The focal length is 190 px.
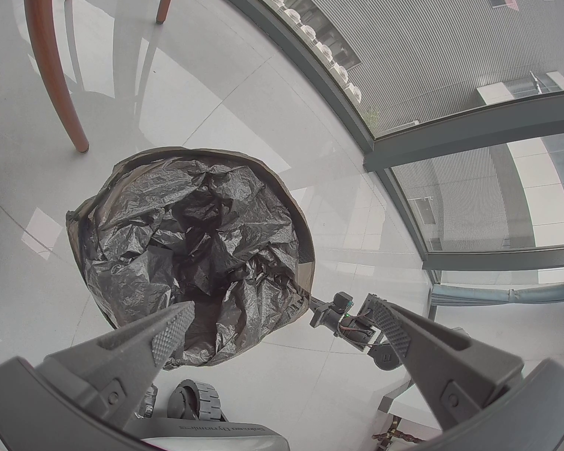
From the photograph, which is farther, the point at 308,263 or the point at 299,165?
the point at 299,165

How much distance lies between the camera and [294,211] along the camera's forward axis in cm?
19.4

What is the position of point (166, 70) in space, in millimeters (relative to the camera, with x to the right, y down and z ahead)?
(-202, -267, 238)

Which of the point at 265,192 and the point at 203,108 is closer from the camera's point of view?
the point at 265,192

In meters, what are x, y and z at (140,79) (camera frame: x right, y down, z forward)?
(-0.229, -0.233, 0.211)

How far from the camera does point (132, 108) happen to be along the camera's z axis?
20.7 cm

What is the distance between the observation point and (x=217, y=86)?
30.4 centimetres

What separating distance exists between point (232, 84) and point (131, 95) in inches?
7.99

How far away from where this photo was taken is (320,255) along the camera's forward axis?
448 millimetres

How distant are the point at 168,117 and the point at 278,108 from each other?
0.859ft

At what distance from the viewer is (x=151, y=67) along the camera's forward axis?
0.725ft

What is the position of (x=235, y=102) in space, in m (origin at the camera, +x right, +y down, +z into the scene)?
(-0.093, -0.245, 0.331)

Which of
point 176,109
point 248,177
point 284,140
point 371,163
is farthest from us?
point 371,163

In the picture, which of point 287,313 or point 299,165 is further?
point 299,165

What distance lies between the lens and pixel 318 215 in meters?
0.456

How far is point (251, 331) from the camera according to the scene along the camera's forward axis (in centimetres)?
18.4

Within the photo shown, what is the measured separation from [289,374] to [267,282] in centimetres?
29.1

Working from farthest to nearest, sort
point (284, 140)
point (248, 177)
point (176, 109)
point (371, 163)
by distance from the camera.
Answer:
point (371, 163) → point (284, 140) → point (176, 109) → point (248, 177)

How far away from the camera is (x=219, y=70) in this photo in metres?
0.308

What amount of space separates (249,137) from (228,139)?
0.051 m

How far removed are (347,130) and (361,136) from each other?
0.055 meters

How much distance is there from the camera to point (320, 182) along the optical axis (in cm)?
47.8

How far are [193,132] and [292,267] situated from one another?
0.850 ft
